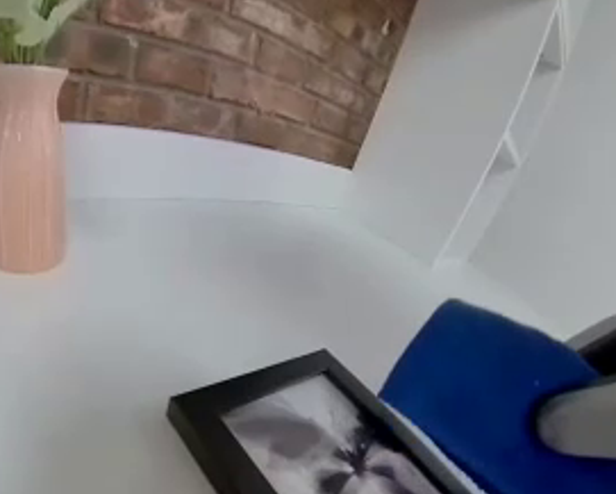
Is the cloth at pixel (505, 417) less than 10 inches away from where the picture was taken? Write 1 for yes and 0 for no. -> 1
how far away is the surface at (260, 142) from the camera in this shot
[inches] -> 24.0
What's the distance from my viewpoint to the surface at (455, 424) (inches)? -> 5.4
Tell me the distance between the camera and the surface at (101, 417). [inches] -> 4.5
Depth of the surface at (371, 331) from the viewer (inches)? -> 11.4
